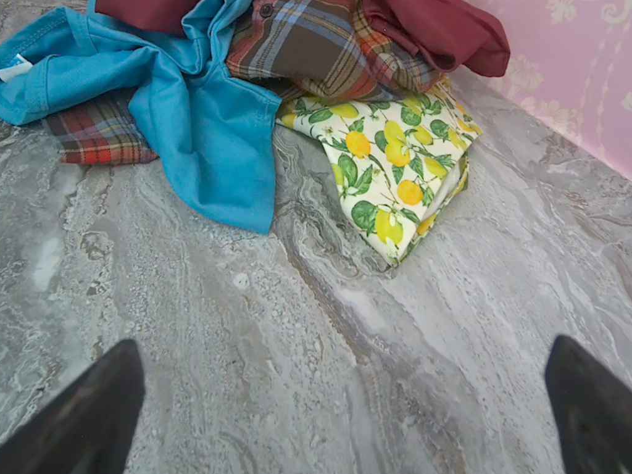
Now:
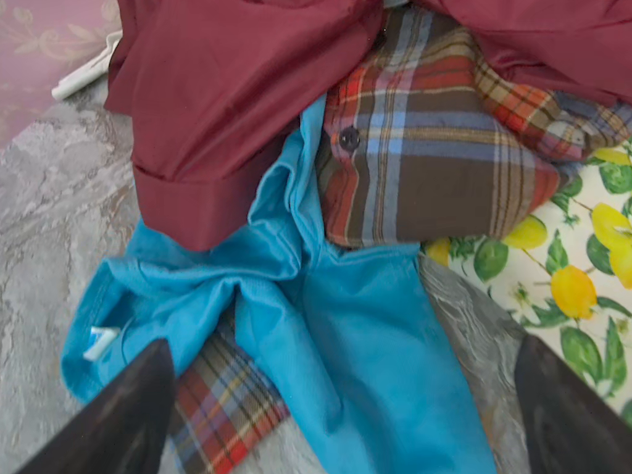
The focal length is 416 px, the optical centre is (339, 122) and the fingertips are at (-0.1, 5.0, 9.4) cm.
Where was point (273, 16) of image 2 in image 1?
out of view
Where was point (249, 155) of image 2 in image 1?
out of view
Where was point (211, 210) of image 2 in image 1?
[158, 1]
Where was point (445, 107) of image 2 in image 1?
[330, 12]
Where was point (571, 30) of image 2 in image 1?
out of view
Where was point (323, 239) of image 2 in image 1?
[222, 61]
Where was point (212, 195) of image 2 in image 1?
out of view
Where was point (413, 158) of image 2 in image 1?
[299, 28]
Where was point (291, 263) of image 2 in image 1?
[196, 63]
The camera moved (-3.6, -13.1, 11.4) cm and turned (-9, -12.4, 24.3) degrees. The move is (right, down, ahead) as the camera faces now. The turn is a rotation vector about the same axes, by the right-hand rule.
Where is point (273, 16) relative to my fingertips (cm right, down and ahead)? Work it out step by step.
Same point in image 1: out of view, so can't triangulate
Depth by eye ≈ 21.6 cm
Right of the camera ≈ -3.5 cm
Down from the camera ≈ -5.2 cm
From the fingertips = (right, down, depth) − fingertips = (-3.5, -5.2, 21.6) − (-0.1, 5.0, 9.4) = (-3.4, -10.2, 12.2) cm
Between the fingers? no
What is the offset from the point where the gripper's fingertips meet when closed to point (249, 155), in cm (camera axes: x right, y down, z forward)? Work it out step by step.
Same point in image 1: out of view, so can't triangulate
Depth by eye ≈ 21.7 cm
Right of the camera = (x − centre x) × depth / focal length = (249 − 339) × 21.7 / 416 = -4.7 cm
Down from the camera = (y − centre y) × depth / focal length = (155 − 122) × 21.7 / 416 = 1.7 cm
From the fingertips = (right, down, depth) − fingertips = (-4.7, 1.7, 21.7) − (-0.1, 5.0, 9.4) = (-4.6, -3.3, 12.3) cm
Between the fingers? no
